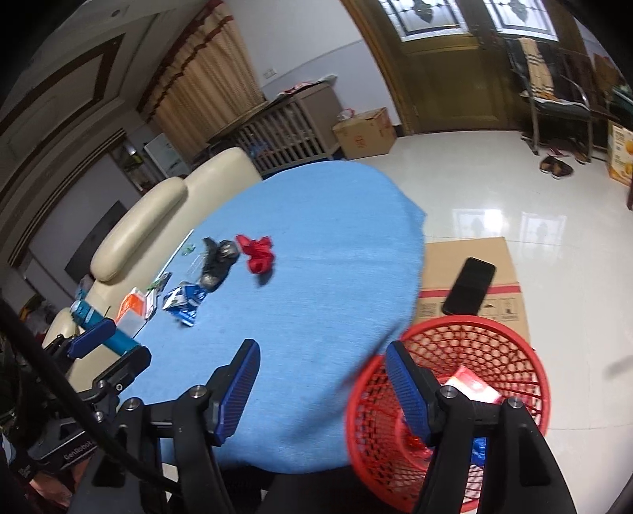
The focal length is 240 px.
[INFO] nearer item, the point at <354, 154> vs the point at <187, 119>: the point at <354, 154>
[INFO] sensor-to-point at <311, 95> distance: 1.68 m
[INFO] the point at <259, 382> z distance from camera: 0.27 m
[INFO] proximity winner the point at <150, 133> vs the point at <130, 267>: the point at <130, 267>
